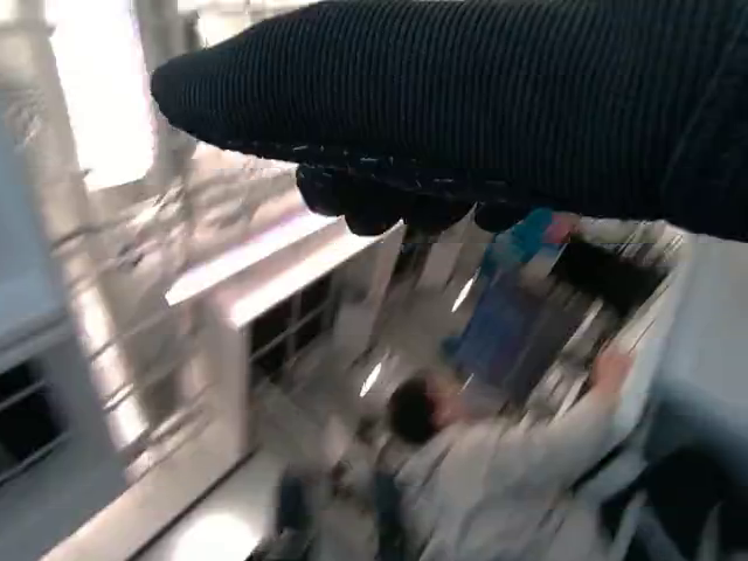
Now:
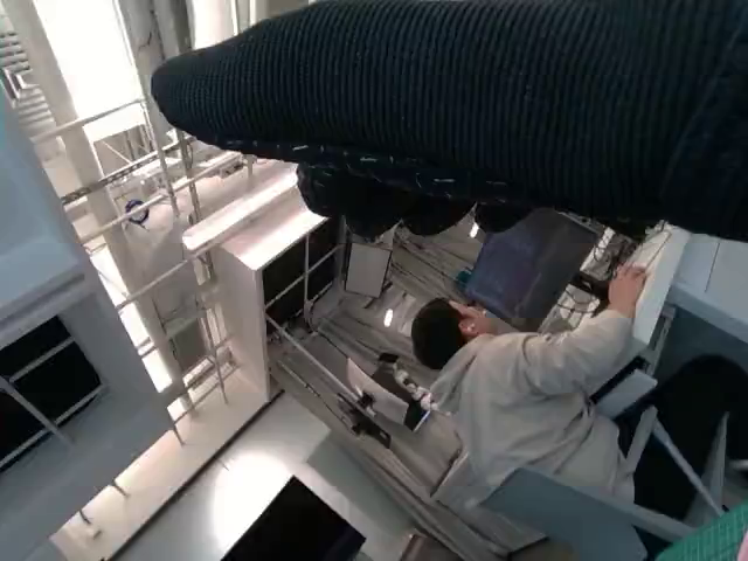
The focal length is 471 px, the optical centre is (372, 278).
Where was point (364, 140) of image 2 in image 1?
on the gripper
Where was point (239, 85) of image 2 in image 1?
on the gripper
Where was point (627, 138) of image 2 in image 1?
on the gripper
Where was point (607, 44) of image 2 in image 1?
on the gripper
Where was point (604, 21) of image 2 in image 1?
on the gripper
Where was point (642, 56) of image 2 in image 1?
on the gripper
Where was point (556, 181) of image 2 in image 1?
on the gripper
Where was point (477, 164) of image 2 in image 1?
on the gripper
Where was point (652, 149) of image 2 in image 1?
on the gripper
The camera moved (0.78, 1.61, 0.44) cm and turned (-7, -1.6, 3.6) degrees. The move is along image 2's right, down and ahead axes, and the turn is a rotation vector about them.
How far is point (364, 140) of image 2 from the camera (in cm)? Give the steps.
Same point in image 1: it moves with the camera, so can't triangulate
Depth by eye ≈ 7.2 cm
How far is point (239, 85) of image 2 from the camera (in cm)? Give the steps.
Same point in image 1: it moves with the camera, so can't triangulate
Depth by eye ≈ 7.8 cm
